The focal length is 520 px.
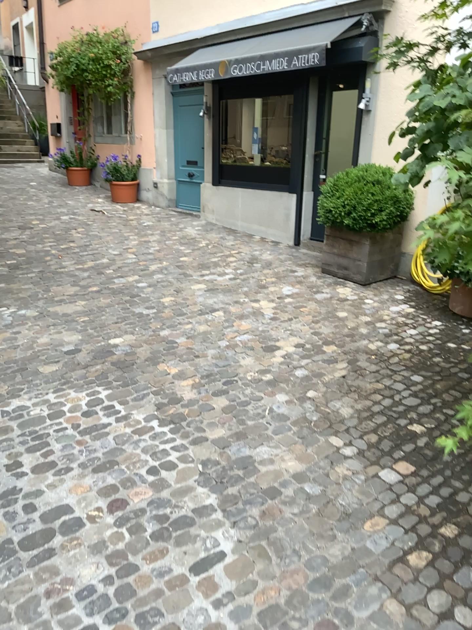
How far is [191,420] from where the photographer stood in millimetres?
2893

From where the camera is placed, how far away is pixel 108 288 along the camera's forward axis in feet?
16.1

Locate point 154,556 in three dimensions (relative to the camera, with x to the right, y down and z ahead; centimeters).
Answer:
(-30, 94, 199)

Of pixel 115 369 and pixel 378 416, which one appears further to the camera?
pixel 115 369

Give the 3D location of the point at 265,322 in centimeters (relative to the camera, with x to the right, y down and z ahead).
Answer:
(25, 12, 429)

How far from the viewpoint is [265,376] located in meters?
3.42

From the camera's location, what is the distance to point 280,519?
86.6 inches

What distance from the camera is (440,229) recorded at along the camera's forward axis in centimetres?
111

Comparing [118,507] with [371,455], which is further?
[371,455]

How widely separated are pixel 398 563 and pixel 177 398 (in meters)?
1.53

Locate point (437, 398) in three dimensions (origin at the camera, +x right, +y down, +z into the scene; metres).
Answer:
(1.23, 0.55, 3.19)

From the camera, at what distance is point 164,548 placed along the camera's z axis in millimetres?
2020

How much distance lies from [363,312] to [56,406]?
2.73m

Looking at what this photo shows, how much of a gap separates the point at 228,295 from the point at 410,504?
2856 millimetres

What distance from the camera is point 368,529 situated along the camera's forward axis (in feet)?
7.09

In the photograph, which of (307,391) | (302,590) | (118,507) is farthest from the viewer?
(307,391)

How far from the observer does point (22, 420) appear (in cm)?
282

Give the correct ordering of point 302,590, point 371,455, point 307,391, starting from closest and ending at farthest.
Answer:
point 302,590 → point 371,455 → point 307,391

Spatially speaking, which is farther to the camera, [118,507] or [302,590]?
[118,507]

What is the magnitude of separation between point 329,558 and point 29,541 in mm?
1159

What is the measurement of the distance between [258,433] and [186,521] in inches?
29.7

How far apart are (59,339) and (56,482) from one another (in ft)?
5.37

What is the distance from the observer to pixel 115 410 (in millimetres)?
2943
